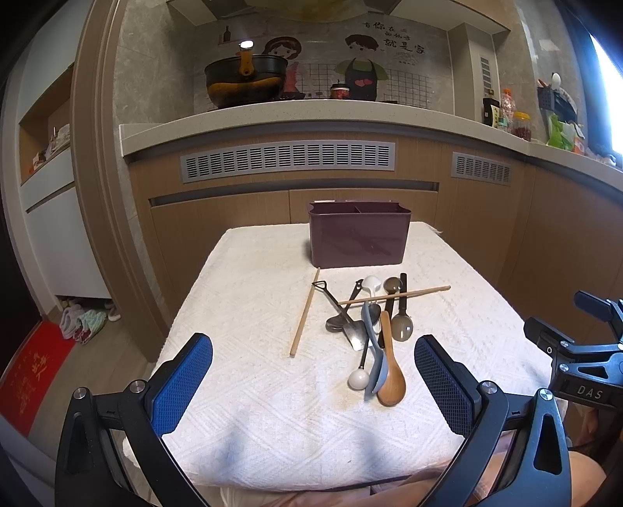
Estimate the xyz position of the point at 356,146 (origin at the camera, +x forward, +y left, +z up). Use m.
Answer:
(0.568, -0.114, 0.307)

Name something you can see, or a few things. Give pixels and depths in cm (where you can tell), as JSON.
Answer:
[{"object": "wooden spoon", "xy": [390, 380], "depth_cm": 21.7}, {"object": "blue spoon", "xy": [374, 357]}, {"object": "dark box", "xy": [359, 234], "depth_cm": 41.2}, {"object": "table", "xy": [249, 390], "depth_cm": 22.5}]

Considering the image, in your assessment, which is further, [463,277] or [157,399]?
[463,277]

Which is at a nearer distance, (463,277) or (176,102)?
(463,277)

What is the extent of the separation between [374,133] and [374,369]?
56.6 centimetres

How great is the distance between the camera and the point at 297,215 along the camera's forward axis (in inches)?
25.85

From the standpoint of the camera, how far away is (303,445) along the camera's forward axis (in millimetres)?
171

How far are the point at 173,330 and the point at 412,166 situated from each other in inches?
26.76

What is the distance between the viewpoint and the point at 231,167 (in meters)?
0.581

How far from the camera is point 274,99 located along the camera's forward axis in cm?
71.8

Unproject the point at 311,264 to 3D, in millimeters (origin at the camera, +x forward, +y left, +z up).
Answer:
(458, 1, -1)

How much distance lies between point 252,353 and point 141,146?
64.8 cm

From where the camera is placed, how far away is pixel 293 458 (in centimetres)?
15.9

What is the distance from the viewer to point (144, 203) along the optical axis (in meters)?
0.603

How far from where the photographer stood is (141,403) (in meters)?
0.054

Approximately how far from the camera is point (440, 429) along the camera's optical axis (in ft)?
0.551

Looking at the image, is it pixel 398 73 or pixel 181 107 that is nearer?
pixel 181 107

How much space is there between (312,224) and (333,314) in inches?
6.25
